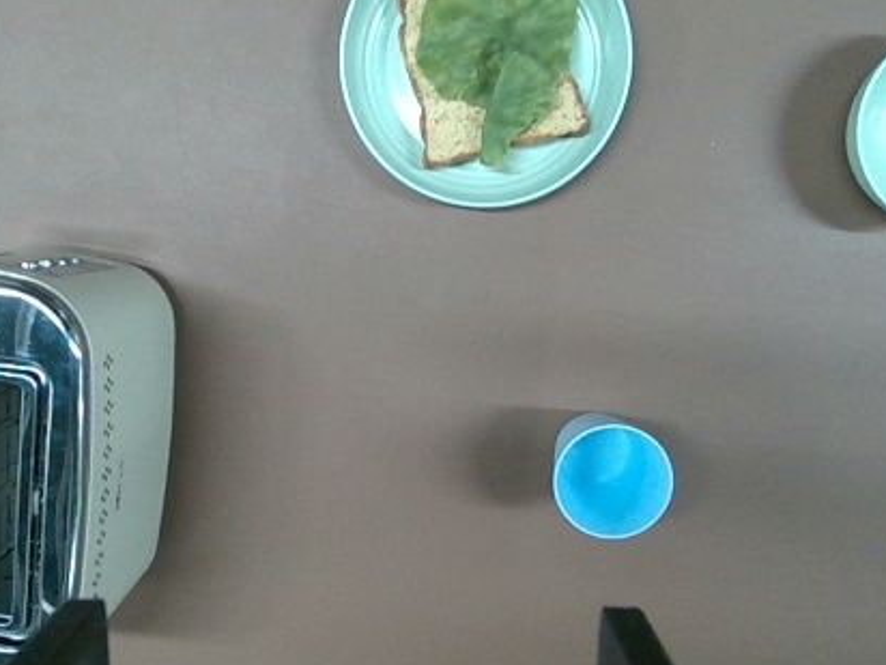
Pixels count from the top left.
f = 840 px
Give the straight-line distance between the toaster near (x=35, y=358) and the tool tip. Roughly is fine.
Answer:
Something like 341 mm.
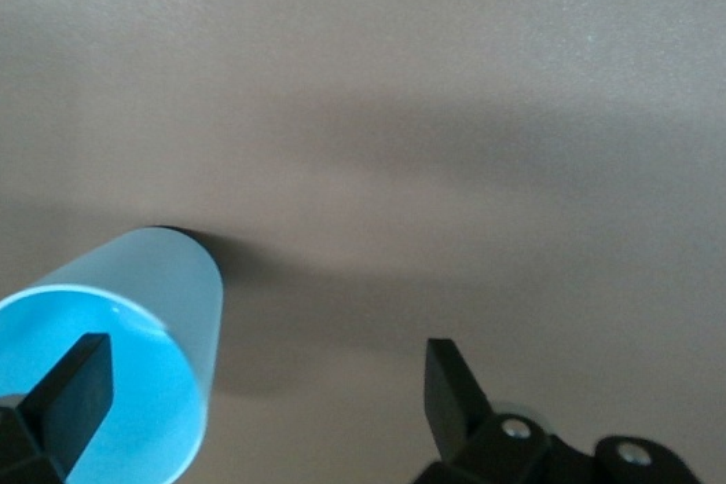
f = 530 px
Give the straight-line distance between the cup near (x=147, y=289) and the tool tip. Roughly is fine.
Answer:
Something like 45 mm.
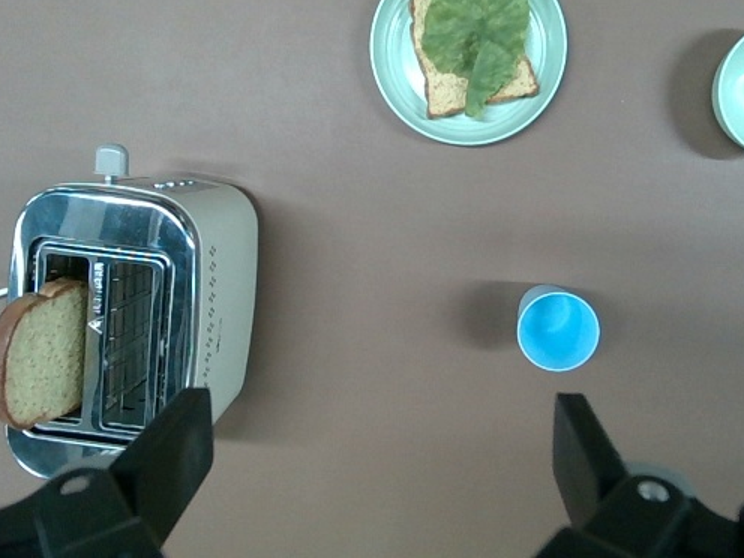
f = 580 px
Give the straight-line distance between the toaster near (x=164, y=249) and the tool tip. Roughly is fine.
Answer:
Something like 351 mm.
